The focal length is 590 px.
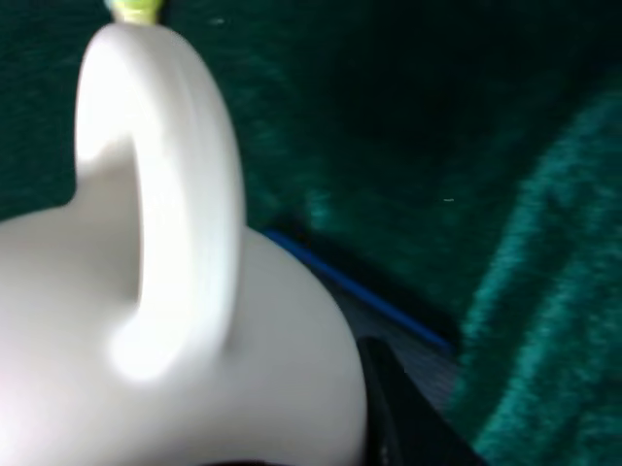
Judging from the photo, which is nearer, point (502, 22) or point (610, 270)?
point (502, 22)

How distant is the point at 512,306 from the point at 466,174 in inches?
2.79

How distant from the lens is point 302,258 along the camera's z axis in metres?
0.266

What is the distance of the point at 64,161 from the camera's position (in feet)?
0.864

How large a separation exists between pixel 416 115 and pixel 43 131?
0.163 meters

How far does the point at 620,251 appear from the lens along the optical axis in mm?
281

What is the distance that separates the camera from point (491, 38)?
251 millimetres

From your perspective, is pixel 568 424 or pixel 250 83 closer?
pixel 250 83

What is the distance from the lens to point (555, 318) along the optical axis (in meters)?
0.291

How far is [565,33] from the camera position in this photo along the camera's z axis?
25.2cm

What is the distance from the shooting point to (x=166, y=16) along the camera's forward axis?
247 mm

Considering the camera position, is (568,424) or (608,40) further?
(568,424)

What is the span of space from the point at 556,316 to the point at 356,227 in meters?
0.109

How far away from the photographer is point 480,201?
0.894 ft

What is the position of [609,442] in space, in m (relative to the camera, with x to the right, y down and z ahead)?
(0.157, 0.111, 0.313)

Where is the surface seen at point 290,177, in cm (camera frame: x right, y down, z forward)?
(-0.9, -2.4, 26.7)

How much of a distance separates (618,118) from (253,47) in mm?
163

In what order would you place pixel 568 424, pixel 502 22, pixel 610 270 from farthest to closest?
pixel 568 424 > pixel 610 270 > pixel 502 22

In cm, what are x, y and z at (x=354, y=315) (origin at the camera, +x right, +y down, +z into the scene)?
(1.9, 3.8, 26.0)

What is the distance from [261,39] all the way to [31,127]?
10.7 cm

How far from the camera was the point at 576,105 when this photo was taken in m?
0.261

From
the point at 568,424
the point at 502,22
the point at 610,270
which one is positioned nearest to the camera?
the point at 502,22

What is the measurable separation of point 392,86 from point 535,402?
0.580ft
